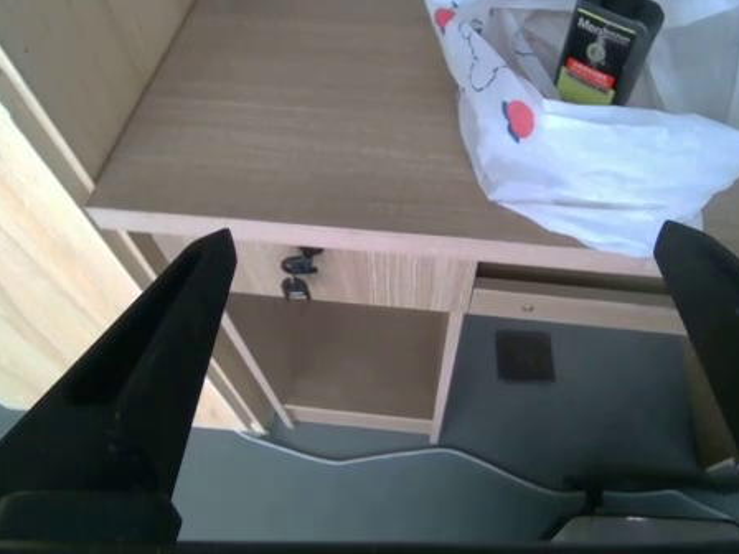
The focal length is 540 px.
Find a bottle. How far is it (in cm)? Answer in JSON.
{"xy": [617, 18], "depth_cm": 40.5}
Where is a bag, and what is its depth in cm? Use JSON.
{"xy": [602, 172], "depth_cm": 36.1}
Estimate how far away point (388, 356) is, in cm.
99.6
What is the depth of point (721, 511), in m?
0.970
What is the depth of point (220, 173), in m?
0.445
